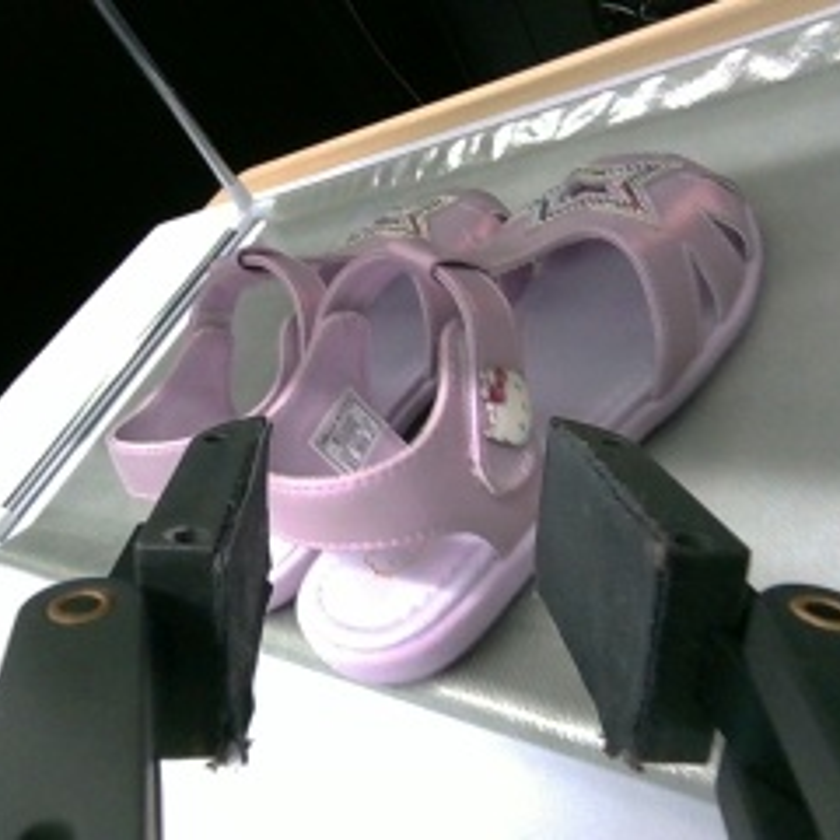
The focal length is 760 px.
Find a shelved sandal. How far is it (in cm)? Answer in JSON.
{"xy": [411, 502], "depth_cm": 14.5}
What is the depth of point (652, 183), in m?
0.200
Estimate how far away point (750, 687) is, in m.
0.067
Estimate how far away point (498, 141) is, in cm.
34.8
